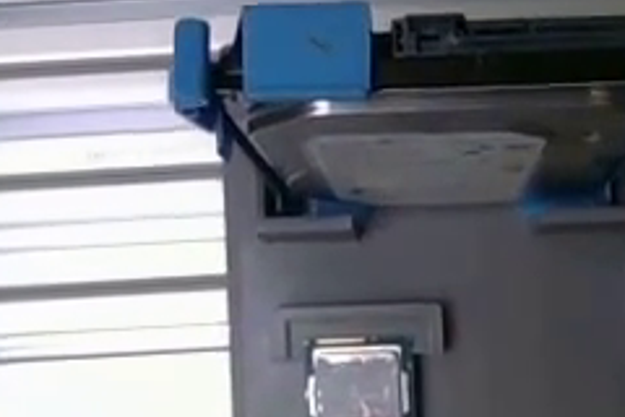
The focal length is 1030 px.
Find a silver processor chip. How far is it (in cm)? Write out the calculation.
Location: (358, 381)
Edges: (308, 393), (407, 393)
Size in the image = 407 - 308 = 99 px
Real size ≈ 3.4 cm
Depth = focal length · real size / size in the image = 1030 · 3.4 / 99 = 35.4 cm
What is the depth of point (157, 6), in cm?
36.8
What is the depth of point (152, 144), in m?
0.37
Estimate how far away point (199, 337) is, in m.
0.37
